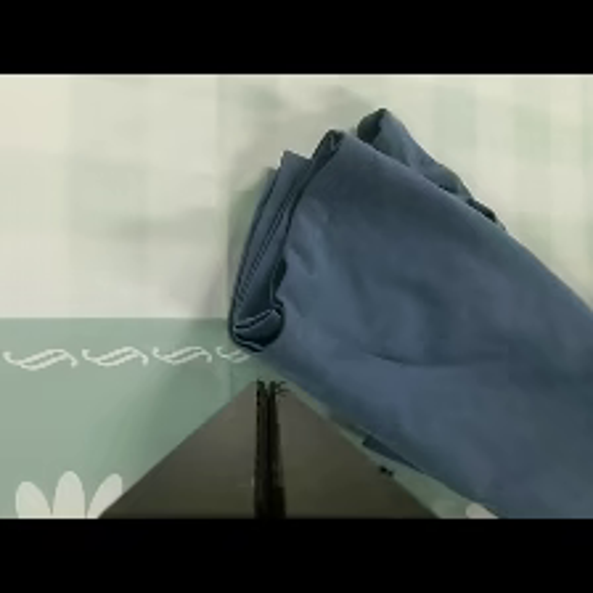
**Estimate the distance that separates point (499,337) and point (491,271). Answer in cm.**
4.1 cm

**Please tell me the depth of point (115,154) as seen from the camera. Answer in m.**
0.313 m

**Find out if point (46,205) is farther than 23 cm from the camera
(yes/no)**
yes

